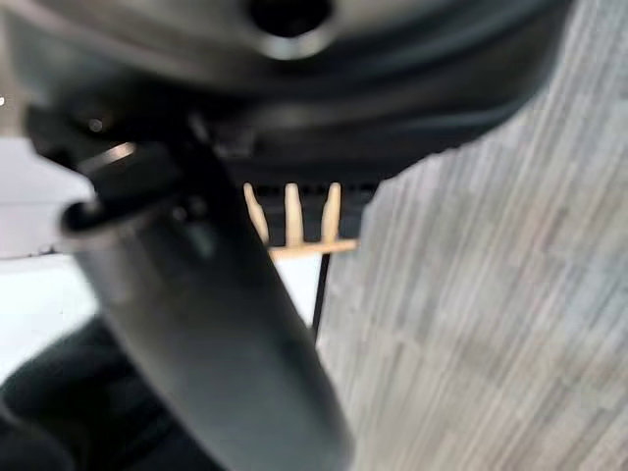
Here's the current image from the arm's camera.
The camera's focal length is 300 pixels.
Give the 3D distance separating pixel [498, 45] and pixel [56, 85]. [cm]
7.5 cm
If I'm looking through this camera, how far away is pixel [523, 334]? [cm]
67.2 cm
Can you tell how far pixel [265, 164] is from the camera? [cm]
7.6 cm
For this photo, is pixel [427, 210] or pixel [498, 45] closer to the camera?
pixel [498, 45]
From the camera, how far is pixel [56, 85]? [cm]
4.7 cm
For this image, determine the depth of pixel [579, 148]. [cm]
53.2 cm
